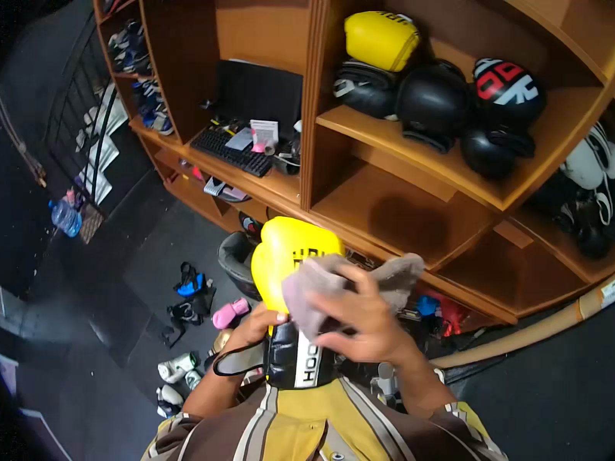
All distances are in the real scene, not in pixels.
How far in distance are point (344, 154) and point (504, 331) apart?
1.11 m

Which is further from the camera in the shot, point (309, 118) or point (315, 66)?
point (309, 118)

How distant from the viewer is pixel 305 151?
1.886 feet

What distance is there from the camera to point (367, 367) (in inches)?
20.90

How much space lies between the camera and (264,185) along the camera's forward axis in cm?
87.7

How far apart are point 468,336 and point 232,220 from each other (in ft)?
5.34

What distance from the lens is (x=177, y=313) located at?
1364 mm

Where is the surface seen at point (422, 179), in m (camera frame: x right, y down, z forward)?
(0.472, -0.213, 0.882)

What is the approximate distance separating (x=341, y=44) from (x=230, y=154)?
0.68 m

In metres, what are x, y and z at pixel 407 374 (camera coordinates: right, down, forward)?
(0.138, 0.211, 0.273)

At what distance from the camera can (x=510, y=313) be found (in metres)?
0.65

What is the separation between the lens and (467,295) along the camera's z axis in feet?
2.21

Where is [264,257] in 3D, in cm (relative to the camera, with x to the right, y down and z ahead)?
(-6.5, 4.1, 35.5)

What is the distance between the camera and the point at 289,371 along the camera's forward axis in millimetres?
327

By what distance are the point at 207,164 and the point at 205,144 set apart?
95 mm

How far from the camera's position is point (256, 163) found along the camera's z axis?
0.90 m

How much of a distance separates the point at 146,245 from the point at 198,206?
1.984ft

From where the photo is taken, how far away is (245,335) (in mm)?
348

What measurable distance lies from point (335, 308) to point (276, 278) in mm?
125
